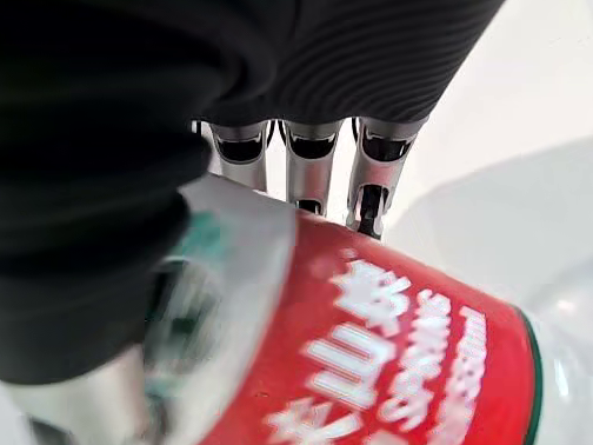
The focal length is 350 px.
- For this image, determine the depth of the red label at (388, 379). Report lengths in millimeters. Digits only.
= 75
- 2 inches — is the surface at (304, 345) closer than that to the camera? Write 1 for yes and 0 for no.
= 0
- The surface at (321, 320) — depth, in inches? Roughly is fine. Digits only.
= 3
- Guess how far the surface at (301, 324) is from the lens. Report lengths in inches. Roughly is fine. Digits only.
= 3
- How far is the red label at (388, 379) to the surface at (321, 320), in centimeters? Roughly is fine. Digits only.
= 2
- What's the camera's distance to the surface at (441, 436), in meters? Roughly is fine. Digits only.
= 0.07
